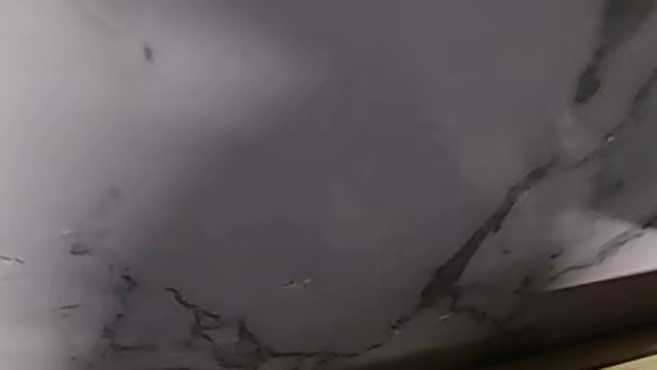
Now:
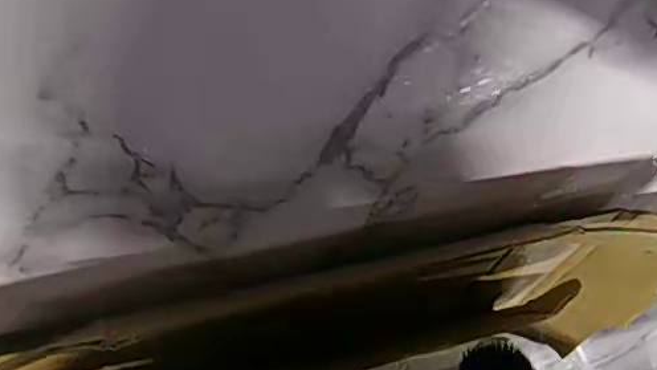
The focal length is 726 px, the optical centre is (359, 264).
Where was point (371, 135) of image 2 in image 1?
[483, 275]
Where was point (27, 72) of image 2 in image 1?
[53, 226]
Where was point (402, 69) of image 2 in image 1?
[521, 202]
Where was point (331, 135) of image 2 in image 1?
[434, 276]
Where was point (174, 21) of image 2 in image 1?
[229, 162]
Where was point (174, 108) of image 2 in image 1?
[237, 257]
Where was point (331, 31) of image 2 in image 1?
[431, 163]
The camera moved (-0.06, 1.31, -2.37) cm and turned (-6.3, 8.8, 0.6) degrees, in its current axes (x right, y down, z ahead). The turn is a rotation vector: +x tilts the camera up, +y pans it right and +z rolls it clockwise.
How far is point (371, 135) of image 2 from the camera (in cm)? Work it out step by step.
Same point in image 1: (483, 275)
Lens distortion: small
With the camera's turn undone = (483, 275) rotated by (6.3, -8.8, -0.6) degrees = (370, 195)
Shift in y = 195 − 135 = 60 px
Pixels from centre = 195 − 264 = -69 px
Depth = (focal length × move down − pixels from centre × move ahead) ÷ shift = (726 × 1.31 − (-69) × (-2.37)) ÷ 60 = (951.06 − 163.53) ÷ 60 = 787.53 ÷ 60 = 13.1 cm
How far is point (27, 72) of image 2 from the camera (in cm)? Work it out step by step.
Same point in image 1: (53, 226)
Lens distortion: small
With the camera's turn undone = (53, 226) rotated by (6.3, -8.8, -0.6) degrees = (-94, 143)
Shift in x = -94 − 27 = -121 px
Pixels from centre = -94 − 359 = -453 px
Depth = (focal length × move right − pixels from centre × move ahead) ÷ shift = (726 × (-0.06) − (-453) × (-2.37)) ÷ (-121) = (-43.56 − 1073.61) ÷ (-121) = -1117.17 ÷ (-121) = 9.2 cm
